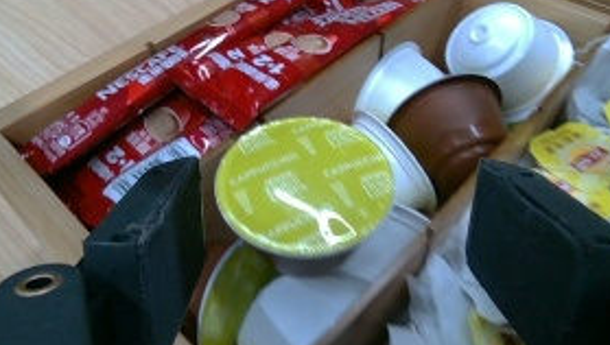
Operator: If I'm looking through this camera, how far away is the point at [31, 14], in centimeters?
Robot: about 35.9 centimeters
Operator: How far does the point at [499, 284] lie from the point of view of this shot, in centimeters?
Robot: about 8.8 centimeters
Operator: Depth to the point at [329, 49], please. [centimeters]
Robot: about 18.7 centimeters
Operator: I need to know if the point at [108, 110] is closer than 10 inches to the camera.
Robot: yes
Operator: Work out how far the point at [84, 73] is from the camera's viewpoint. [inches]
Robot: about 7.4 inches
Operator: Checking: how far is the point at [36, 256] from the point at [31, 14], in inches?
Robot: about 8.9 inches
